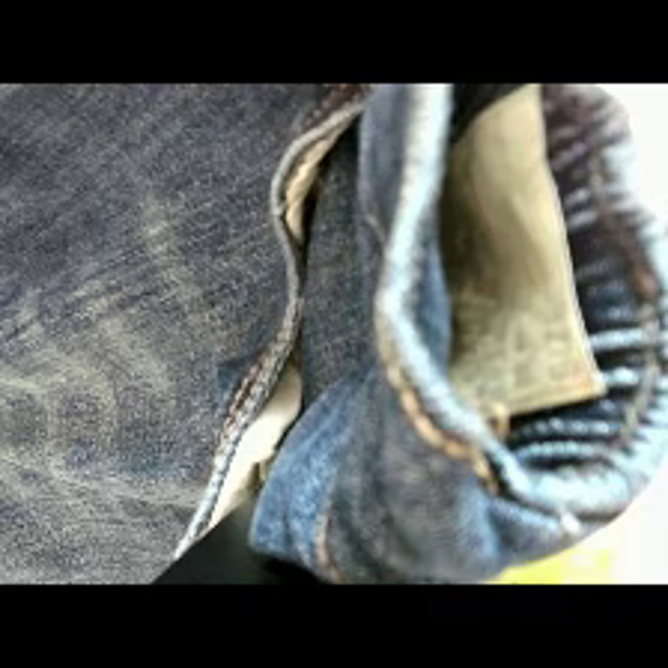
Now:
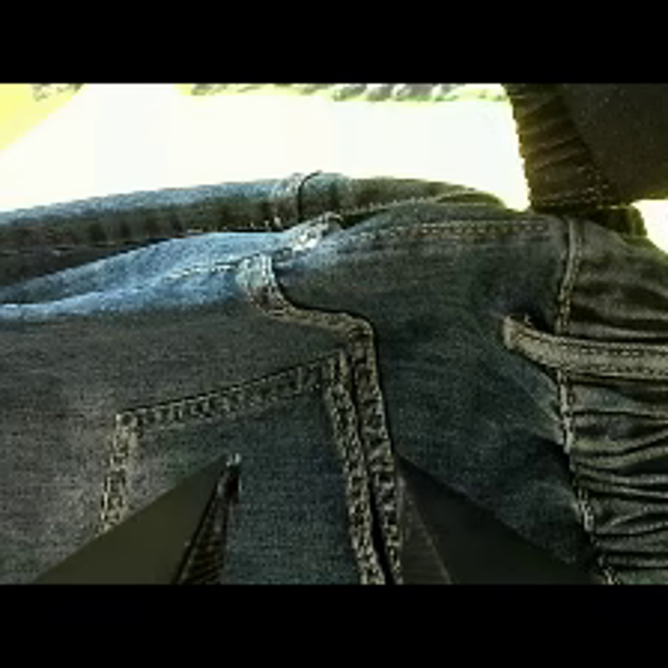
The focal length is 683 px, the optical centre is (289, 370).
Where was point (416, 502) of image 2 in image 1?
on the gripper
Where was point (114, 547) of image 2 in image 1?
on the gripper
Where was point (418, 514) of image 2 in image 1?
on the gripper
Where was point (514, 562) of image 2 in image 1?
on the gripper
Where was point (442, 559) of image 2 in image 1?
on the gripper
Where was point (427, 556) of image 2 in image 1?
on the gripper
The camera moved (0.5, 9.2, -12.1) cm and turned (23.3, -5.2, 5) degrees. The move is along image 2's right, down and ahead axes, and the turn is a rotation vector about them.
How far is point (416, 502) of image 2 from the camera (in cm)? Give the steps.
Same point in image 1: it moves with the camera, so can't triangulate
Depth ≈ 16.5 cm
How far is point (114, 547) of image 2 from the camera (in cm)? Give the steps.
Same point in image 1: it moves with the camera, so can't triangulate
Depth ≈ 13.5 cm
